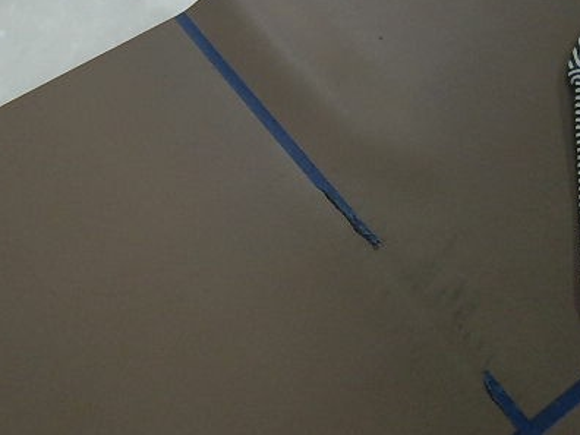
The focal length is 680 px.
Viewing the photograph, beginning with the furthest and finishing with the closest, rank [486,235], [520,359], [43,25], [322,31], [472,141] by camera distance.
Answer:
[43,25], [322,31], [472,141], [486,235], [520,359]

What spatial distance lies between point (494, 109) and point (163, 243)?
10.64 inches

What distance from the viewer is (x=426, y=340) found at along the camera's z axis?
0.451m

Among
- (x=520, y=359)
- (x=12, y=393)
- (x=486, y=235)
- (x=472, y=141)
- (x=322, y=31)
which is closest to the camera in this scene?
(x=12, y=393)

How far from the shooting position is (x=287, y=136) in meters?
0.512

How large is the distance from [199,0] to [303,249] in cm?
23.9

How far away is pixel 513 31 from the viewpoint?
567 millimetres

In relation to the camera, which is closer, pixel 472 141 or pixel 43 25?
pixel 472 141

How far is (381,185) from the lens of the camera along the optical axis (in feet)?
1.636

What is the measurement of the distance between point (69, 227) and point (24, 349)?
0.293ft

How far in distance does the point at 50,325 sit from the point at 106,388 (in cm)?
5.7

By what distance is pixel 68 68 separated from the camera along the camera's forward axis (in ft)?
2.134

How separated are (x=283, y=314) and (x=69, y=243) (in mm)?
156

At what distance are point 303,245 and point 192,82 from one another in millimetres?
161

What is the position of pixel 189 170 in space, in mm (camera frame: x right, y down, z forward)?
(-74, -34, 496)

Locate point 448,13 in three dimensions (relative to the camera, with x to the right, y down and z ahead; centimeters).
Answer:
(13.0, -16.8, 57.3)

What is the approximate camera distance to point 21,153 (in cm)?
49.4

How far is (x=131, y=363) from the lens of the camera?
17.02 inches

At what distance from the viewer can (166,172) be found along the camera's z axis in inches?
19.45

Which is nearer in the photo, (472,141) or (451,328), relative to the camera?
(451,328)

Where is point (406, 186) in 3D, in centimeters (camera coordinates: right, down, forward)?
(8.3, -2.2, 49.9)

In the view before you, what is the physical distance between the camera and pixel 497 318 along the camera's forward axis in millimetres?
461

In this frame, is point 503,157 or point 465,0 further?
point 465,0
